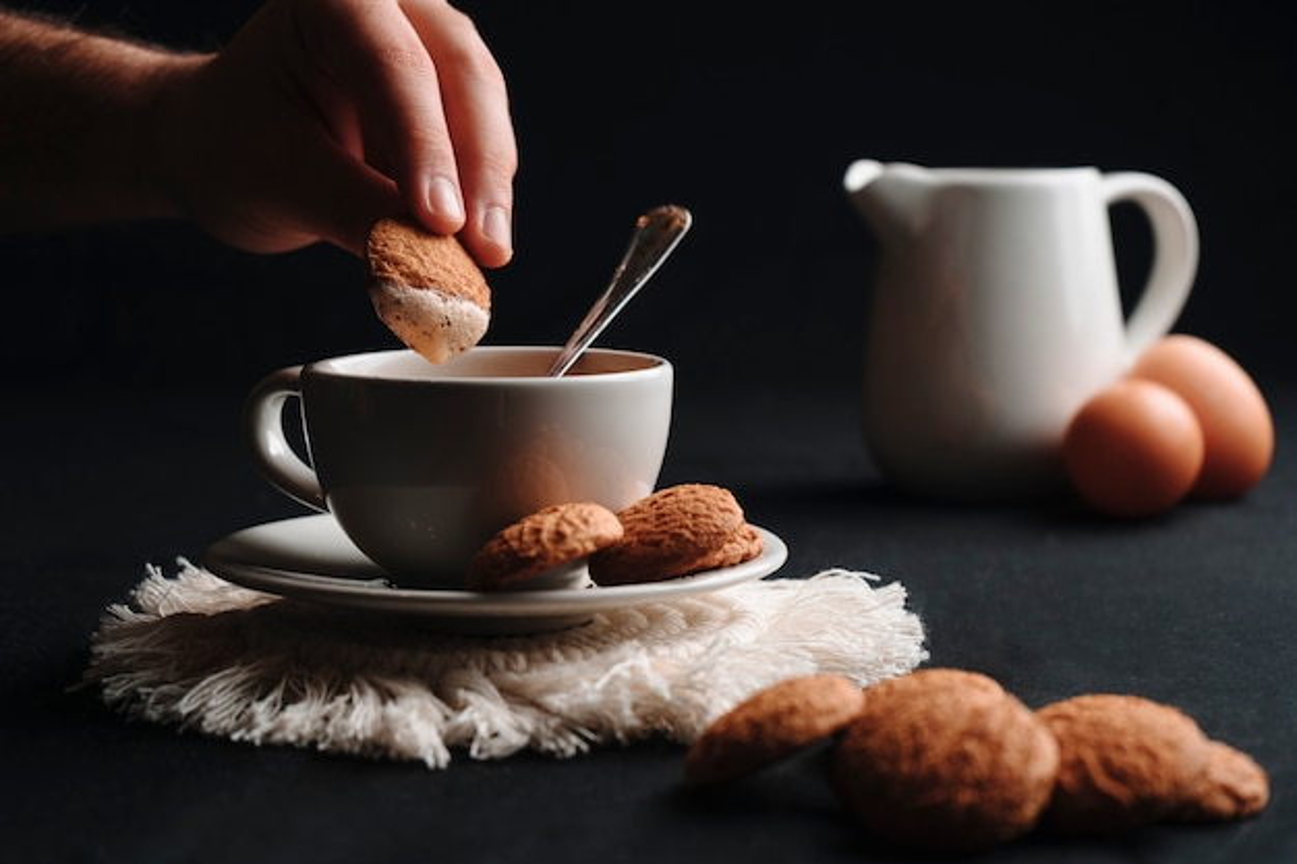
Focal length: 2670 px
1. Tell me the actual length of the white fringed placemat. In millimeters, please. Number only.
213
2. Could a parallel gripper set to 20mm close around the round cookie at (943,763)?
No.
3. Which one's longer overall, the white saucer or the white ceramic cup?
white saucer
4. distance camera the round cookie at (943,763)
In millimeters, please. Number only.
589
